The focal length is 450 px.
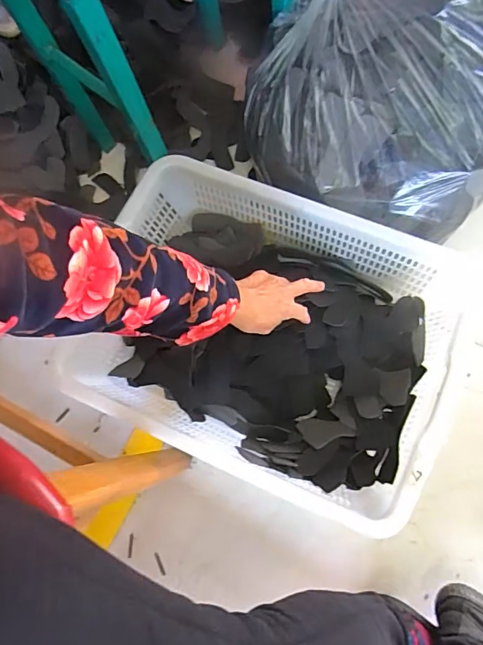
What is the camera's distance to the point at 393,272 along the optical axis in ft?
2.378

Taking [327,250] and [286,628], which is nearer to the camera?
[286,628]

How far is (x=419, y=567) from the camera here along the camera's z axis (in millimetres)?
678

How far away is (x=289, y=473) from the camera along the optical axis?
0.641 meters

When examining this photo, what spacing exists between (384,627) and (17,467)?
0.421 m

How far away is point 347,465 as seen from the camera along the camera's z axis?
2.183 feet

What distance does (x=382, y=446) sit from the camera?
657 mm

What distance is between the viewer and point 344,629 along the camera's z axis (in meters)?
0.406

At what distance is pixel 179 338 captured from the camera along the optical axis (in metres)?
0.491

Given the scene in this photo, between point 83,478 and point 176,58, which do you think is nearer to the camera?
point 83,478

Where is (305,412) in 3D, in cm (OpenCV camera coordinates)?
(10.6, 14.7, 73.3)

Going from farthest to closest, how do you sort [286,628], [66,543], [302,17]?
1. [302,17]
2. [286,628]
3. [66,543]

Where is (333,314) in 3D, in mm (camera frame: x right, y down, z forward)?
(142, -12, 682)

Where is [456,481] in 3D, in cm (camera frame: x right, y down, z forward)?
(35.0, 25.8, 71.8)

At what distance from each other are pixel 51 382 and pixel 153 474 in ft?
1.098

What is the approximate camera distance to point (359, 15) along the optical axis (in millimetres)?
625

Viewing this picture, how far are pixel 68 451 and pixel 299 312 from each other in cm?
33.9

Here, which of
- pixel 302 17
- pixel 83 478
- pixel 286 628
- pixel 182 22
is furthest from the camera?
pixel 182 22

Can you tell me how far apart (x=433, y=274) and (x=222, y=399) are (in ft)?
1.264

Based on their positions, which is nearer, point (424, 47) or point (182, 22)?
point (424, 47)

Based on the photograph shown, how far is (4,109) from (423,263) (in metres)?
0.825

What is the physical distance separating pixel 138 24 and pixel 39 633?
3.315 feet

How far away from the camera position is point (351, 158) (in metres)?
0.665
